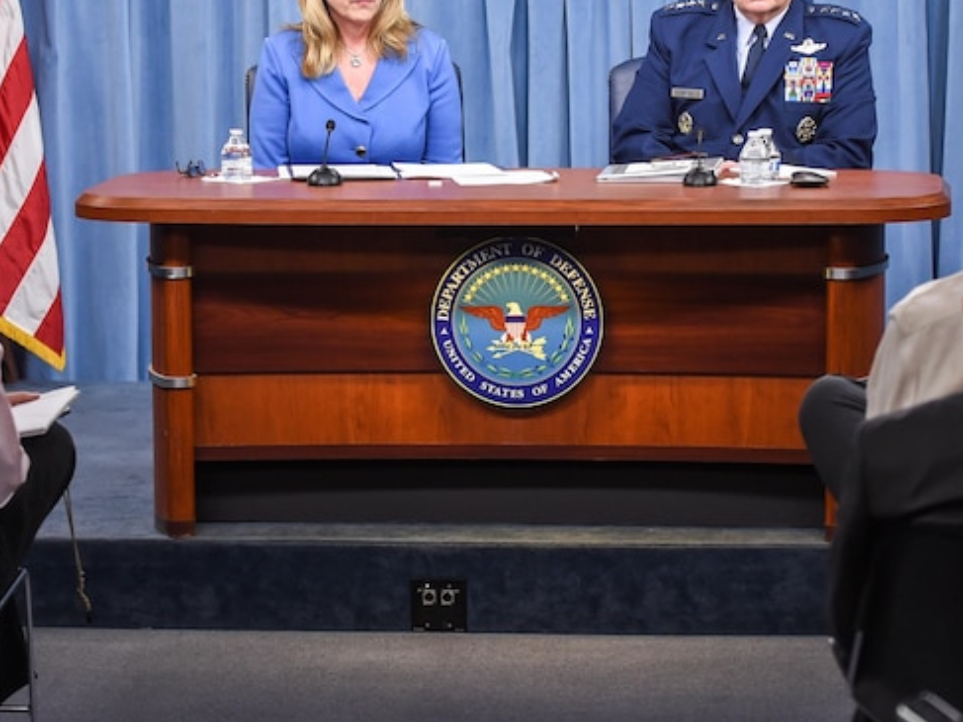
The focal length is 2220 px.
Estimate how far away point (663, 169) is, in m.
4.914
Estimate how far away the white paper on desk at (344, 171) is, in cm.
496.5
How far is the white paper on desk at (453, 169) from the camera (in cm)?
497.7
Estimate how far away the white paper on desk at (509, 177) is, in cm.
483.6
